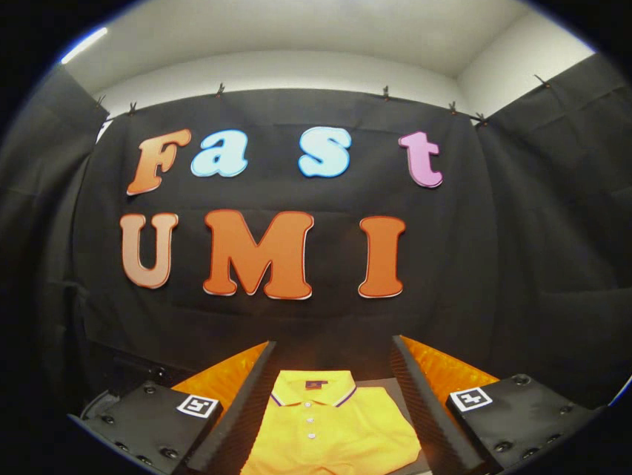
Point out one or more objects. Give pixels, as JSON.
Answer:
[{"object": "folded yellow polo shirt", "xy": [327, 431]}]

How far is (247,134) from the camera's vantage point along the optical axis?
85.8 centimetres

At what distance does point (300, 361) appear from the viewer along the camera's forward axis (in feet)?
2.435

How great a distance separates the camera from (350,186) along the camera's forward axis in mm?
832

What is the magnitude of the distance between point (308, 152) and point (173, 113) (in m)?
0.777

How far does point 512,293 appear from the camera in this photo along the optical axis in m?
0.696

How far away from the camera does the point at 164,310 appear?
743 millimetres

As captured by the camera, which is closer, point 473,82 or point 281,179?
point 281,179

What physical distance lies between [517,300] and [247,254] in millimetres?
1064

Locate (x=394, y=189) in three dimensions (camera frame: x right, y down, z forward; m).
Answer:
(0.289, -0.205, 0.838)

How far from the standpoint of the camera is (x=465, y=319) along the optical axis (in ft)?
2.534

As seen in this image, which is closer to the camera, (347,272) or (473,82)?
(347,272)

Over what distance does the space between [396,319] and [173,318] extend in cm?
83.3

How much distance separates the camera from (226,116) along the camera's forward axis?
34.23 inches

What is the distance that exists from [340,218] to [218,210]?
432 millimetres

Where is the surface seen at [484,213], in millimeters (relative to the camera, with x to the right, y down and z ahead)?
(717, -121, 834)

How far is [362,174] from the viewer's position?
0.842 meters

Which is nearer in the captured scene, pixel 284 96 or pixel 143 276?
pixel 143 276
